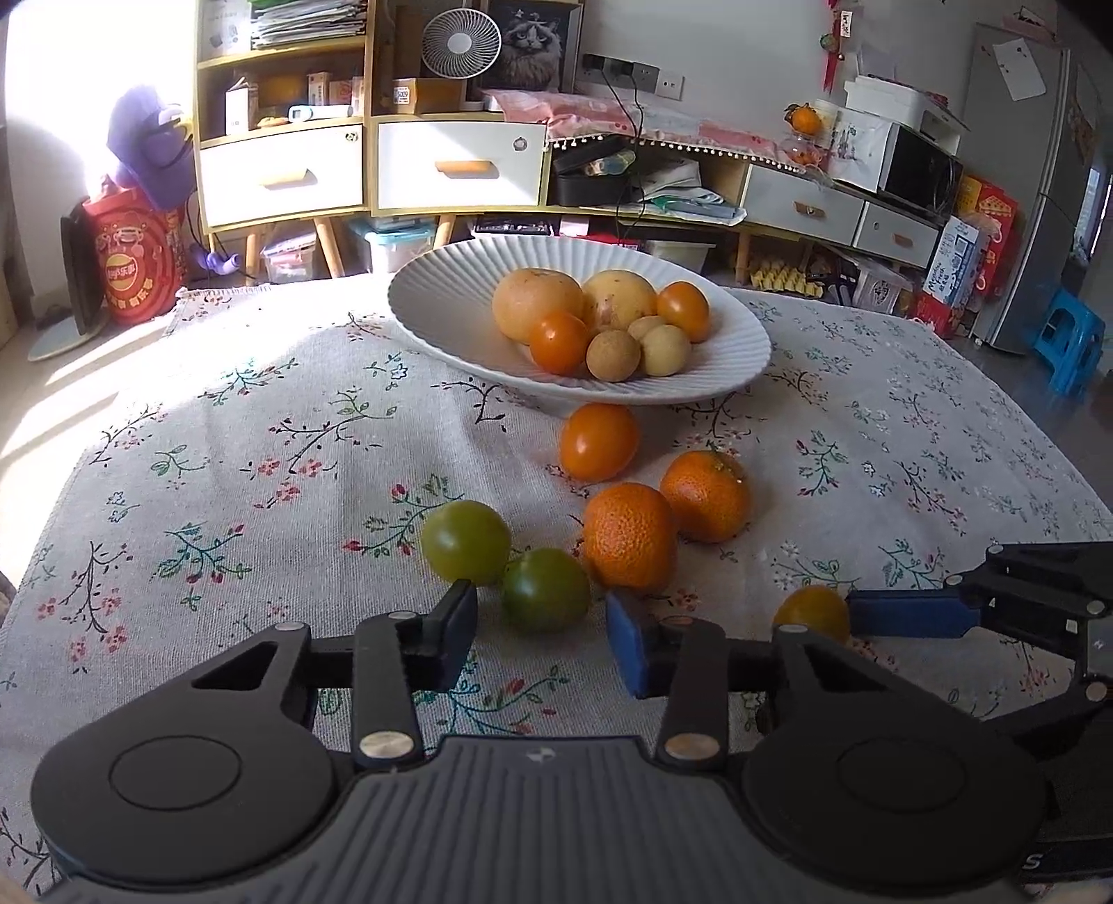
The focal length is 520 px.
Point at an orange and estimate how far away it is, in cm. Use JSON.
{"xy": [627, 522], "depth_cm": 15.9}
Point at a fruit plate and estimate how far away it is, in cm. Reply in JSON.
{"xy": [442, 293], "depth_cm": 28.0}
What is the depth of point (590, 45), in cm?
99.8
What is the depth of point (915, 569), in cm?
18.6
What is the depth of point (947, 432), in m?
0.29
